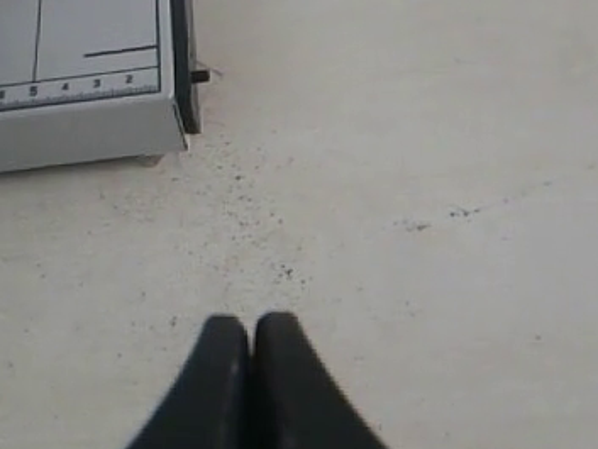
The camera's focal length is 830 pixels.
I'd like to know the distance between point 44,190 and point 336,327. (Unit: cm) 11.1
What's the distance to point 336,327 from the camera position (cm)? 25.7
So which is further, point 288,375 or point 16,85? point 16,85
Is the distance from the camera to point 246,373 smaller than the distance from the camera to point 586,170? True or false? true
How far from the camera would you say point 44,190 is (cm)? 28.5
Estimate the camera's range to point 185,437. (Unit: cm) 8.5
